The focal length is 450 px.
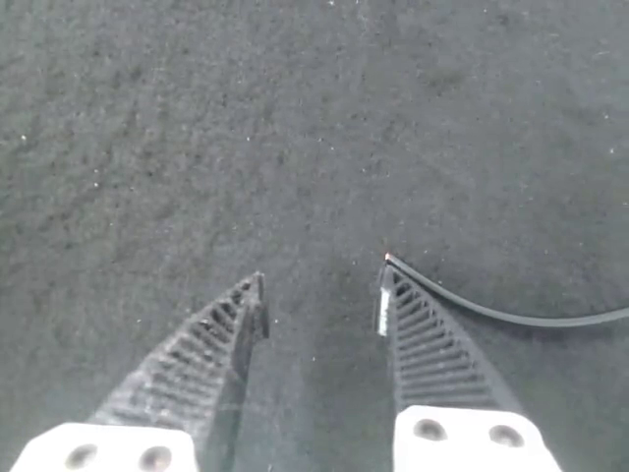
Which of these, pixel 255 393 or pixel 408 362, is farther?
pixel 255 393

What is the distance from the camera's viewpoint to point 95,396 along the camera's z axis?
5.90 inches

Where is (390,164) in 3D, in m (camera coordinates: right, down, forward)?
(0.031, -0.025, 0.168)

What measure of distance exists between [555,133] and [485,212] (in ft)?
0.142

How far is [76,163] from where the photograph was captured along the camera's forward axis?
0.168m

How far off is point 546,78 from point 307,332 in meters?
0.136

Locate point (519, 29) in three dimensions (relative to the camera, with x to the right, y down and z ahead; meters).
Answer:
(0.085, -0.081, 0.181)

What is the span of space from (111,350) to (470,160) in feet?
0.478

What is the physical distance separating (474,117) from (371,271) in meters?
0.073

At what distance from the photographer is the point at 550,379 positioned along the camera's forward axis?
15.2 centimetres

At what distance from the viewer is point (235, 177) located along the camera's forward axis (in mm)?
167

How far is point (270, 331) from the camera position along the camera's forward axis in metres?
0.155

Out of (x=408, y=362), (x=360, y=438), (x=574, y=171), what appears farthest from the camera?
(x=574, y=171)

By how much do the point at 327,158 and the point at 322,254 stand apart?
37mm

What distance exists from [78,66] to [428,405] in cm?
17.5

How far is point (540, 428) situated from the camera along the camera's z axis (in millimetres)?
148

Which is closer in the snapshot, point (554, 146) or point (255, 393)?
point (255, 393)

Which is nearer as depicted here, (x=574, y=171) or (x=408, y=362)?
(x=408, y=362)

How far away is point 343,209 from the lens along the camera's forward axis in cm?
16.4

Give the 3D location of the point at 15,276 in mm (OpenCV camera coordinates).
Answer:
(-104, 16, 158)

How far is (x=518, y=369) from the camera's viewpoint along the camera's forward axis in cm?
15.2

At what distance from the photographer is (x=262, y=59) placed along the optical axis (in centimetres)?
17.8

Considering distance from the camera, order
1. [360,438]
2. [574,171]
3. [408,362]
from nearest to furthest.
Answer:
[408,362]
[360,438]
[574,171]
